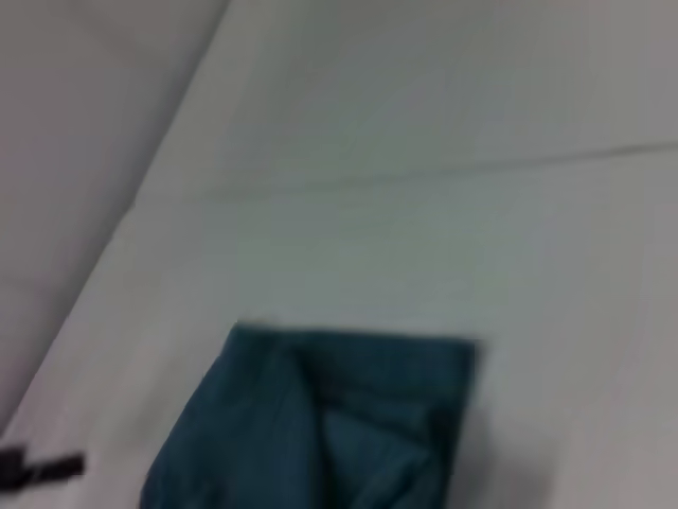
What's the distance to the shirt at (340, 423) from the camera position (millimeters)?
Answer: Roughly 444 millimeters.
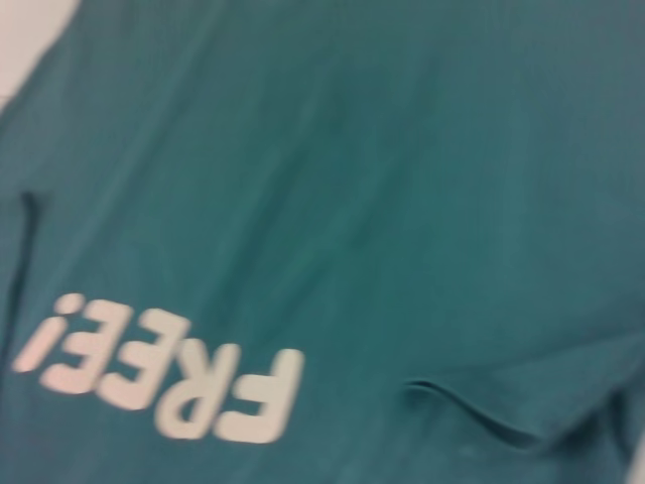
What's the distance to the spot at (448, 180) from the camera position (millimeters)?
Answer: Roughly 325 millimeters.
